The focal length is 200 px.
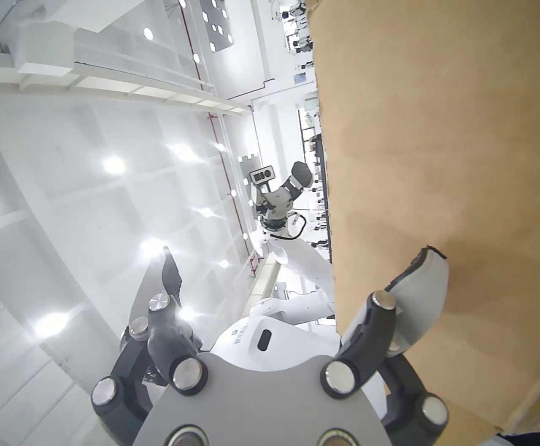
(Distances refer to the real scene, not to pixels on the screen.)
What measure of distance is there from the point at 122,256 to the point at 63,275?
73.3 cm

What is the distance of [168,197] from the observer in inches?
153.69

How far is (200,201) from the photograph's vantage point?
4.556 m

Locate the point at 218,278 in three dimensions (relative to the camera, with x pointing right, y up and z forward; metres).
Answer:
(-1.083, -1.194, 4.731)

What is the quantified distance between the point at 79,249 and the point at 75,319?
36.39 inches

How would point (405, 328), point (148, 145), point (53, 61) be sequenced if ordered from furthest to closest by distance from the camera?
1. point (148, 145)
2. point (53, 61)
3. point (405, 328)

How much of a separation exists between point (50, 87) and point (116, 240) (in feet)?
7.269

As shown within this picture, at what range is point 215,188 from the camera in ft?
16.264

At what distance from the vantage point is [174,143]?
412.5cm

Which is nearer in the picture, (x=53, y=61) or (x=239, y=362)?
(x=239, y=362)

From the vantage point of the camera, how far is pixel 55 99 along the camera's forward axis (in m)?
2.484

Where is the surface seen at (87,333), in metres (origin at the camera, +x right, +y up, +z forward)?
(-2.432, -1.448, 2.727)

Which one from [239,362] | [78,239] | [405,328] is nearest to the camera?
[405,328]

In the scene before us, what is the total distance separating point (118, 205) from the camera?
3.151m

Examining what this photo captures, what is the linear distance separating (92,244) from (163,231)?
3.627 feet

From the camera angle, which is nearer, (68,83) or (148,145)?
(68,83)

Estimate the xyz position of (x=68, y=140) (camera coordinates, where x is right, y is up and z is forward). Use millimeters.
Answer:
(-2686, 1198, 2637)

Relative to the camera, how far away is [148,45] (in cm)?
334.0

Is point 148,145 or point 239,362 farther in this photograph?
point 148,145

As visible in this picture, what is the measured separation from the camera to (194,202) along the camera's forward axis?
14.477 ft

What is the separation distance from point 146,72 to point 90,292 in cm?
359.7

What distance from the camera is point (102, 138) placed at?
3.005m

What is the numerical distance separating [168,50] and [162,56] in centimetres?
26.0
